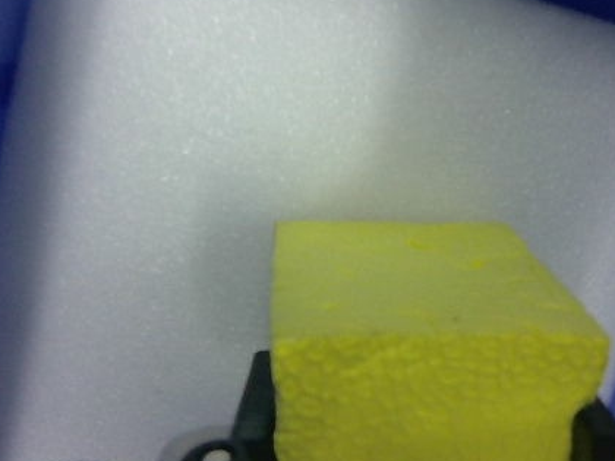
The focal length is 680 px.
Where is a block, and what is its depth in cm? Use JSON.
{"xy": [437, 362], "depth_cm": 11.2}
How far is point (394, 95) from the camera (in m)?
0.17
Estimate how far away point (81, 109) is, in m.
0.17
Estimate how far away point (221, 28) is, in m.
0.17
